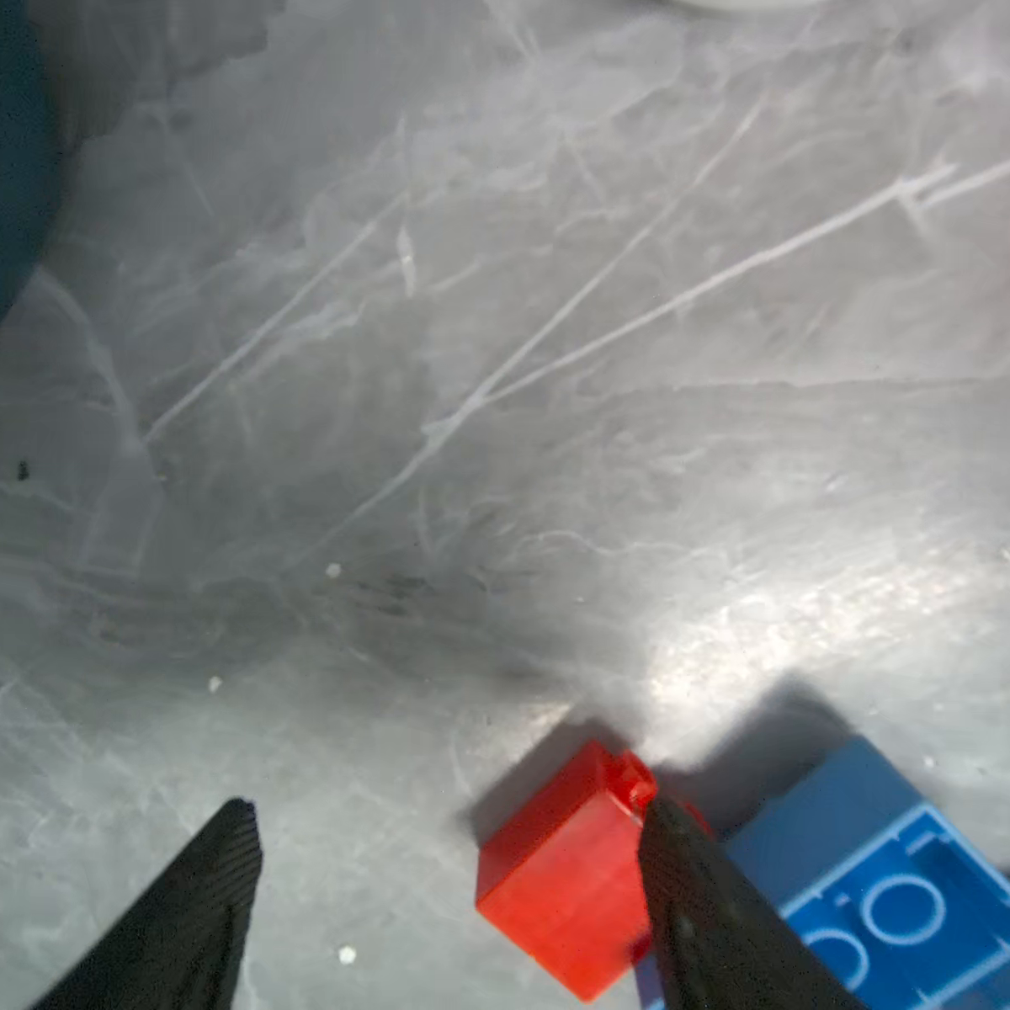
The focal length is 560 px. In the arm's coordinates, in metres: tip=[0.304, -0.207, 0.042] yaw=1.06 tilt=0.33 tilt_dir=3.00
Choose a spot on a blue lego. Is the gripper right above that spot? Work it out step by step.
Blue lego: at (886, 882)
Spot straight below the gripper: (471, 731)
Error right in the image ≈ 0.074 m
Error up in the image ≈ -0.010 m
Image right, in the arm's axes = (cos(yaw), sin(yaw)) = (cos(1.06), sin(1.06)) = (0.489, 0.872)
Image up, in the arm's axes = (-sin(yaw), cos(yaw)) = (-0.872, 0.489)
Move = error right · image right + error up · image up = 0.074 · (0.489, 0.872) + (-0.010) · (-0.872, 0.489) = (0.045, 0.060) m
New position = tip + move = (0.304, -0.207) + (0.045, 0.060) = (0.349, -0.147) m
Distance to move = √(0.045² + 0.060²) = 0.075 m
Lined up (within 0.02 m)? 0.075 ≥ 0.02, so no
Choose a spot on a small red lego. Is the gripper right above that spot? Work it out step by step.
Small red lego: at (562, 865)
Spot straight below the gripper: (471, 731)
Error right in the image ≈ 0.019 m
Error up in the image ≈ -0.018 m
Image right, in the arm's axes = (cos(yaw), sin(yaw)) = (cos(1.06), sin(1.06)) = (0.489, 0.872)
Image up, in the arm's axes = (-sin(yaw), cos(yaw)) = (-0.872, 0.489)
Move = error right · image right + error up · image up = 0.019 · (0.489, 0.872) + (-0.018) · (-0.872, 0.489) = (0.025, 0.008) m
New position = tip + move = (0.304, -0.207) + (0.025, 0.008) = (0.329, -0.199) m
Distance to move = √(0.025² + 0.008²) = 0.026 m
Lined up (within 0.02 m)? 0.026 ≥ 0.02, so no
